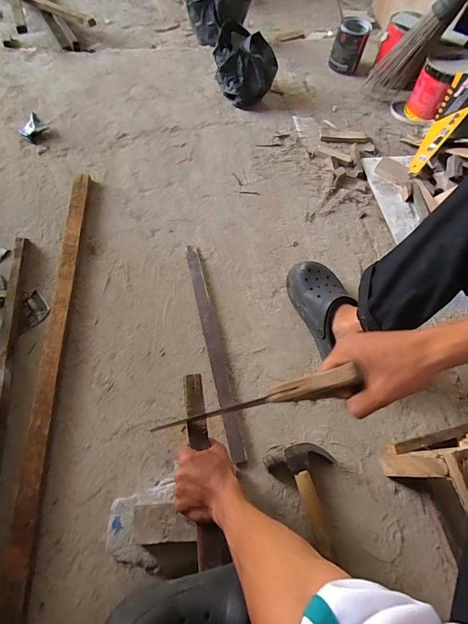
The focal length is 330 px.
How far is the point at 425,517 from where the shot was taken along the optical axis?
1.951ft

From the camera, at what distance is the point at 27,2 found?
1.210 metres

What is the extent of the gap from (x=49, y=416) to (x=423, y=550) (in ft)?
2.361

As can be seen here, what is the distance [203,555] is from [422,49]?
137.6cm

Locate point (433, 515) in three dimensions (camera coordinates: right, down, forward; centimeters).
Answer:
(36.2, 36.9, 59.4)

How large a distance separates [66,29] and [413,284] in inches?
55.41

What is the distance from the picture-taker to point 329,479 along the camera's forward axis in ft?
2.017

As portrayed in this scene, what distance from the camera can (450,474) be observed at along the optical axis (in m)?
0.443

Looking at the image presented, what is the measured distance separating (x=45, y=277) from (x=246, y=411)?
0.563 metres

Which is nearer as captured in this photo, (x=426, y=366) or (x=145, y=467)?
(x=426, y=366)

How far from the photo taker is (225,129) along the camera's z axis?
102.2 cm

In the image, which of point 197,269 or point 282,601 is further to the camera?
point 197,269

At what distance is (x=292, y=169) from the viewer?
3.145 ft

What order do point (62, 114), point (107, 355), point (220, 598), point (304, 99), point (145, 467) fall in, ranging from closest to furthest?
point (220, 598), point (145, 467), point (107, 355), point (62, 114), point (304, 99)

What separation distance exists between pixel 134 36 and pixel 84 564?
1673 mm

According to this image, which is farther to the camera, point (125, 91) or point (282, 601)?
point (125, 91)

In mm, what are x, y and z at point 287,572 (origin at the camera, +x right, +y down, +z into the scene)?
(43, 208, 262)

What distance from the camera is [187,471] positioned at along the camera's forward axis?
0.475m

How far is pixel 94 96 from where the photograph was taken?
1.040 metres

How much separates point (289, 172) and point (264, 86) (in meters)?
0.315

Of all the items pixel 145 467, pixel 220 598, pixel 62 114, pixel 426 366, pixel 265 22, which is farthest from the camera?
pixel 265 22

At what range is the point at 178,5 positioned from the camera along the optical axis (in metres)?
1.348

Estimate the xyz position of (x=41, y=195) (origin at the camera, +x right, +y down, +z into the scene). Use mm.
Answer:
(-513, -311, 872)
